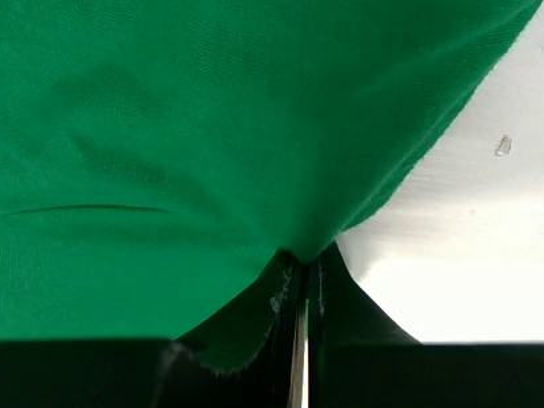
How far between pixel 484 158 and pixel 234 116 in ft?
0.220

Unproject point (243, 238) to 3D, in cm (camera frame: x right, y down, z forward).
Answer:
(-0.8, 1.0, 15.7)

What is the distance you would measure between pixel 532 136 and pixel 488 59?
0.035 metres

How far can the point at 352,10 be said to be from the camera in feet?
0.319

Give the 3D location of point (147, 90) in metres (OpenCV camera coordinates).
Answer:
(-0.027, -0.025, 0.120)

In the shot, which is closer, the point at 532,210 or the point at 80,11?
the point at 80,11

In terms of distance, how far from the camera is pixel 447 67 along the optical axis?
0.103 metres

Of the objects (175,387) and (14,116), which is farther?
(14,116)

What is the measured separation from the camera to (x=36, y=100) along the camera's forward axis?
126 mm

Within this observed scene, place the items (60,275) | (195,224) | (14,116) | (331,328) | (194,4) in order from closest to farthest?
(331,328) → (194,4) → (14,116) → (195,224) → (60,275)

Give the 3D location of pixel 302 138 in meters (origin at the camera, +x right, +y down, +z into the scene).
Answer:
(0.007, -0.015, 0.121)

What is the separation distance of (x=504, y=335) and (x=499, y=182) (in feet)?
0.323

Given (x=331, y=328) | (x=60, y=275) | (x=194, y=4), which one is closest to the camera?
(x=331, y=328)

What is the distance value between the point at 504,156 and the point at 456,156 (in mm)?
13

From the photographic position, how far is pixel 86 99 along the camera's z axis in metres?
0.124

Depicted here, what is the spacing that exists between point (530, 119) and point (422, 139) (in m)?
0.029

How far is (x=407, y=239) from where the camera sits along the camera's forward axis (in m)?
0.166

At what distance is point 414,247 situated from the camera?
6.67 inches

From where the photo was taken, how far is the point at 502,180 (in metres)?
0.141

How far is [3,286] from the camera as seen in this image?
0.645 ft

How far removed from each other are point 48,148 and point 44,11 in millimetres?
38

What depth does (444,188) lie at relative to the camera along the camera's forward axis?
14.6cm

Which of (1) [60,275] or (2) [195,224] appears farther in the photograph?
(1) [60,275]
